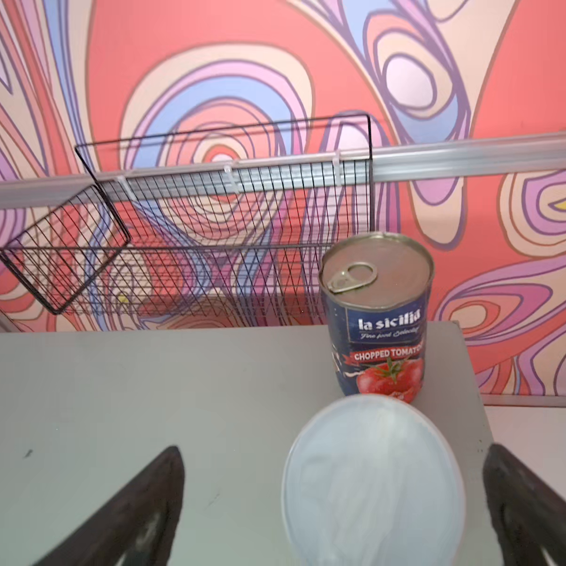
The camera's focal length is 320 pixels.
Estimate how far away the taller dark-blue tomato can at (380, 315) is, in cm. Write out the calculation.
Actual size ≈ 6.2 cm
Opposite edges: (325, 310), (426, 320)
Apparent size = √((426 - 325)² + (320 - 310)²) = 101 px
Depth = focal length · actual size / apparent size = 320 · 6.2 / 101 = 19.6 cm
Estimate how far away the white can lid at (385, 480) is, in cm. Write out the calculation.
Actual size ≈ 7.5 cm
Opposite edges: (283, 480), (461, 480)
Apparent size = 461 - 283 = 178 px
Depth = focal length · actual size / apparent size = 320 · 7.5 / 178 = 13.5 cm
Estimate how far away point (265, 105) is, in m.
0.389
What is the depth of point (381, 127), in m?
0.386
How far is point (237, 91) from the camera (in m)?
0.384
